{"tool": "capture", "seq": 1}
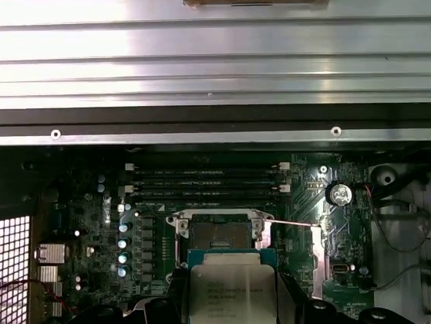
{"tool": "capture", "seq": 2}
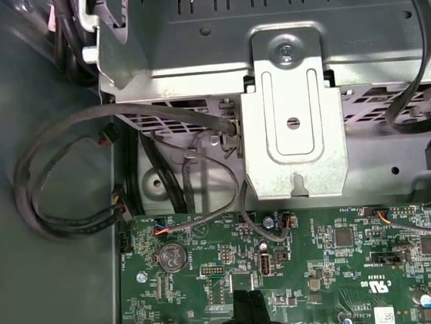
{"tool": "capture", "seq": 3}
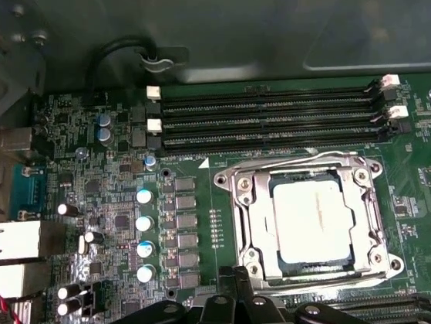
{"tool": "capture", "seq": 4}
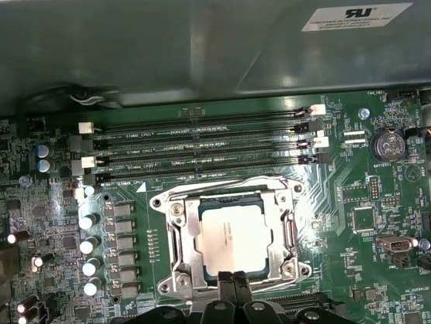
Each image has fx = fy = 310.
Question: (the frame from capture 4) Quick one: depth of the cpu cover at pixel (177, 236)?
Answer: Looks like 7.7 inches.

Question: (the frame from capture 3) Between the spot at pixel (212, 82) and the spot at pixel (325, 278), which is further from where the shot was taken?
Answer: I'd go with the spot at pixel (212, 82).

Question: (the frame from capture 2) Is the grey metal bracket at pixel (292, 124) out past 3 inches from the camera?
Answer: Yes.

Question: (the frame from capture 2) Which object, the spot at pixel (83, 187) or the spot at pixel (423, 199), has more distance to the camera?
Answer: It's the spot at pixel (423, 199).

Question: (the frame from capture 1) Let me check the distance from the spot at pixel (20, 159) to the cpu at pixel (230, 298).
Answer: Estimated: 6.5 inches.

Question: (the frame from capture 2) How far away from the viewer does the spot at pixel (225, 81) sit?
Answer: 5.3 inches or so.

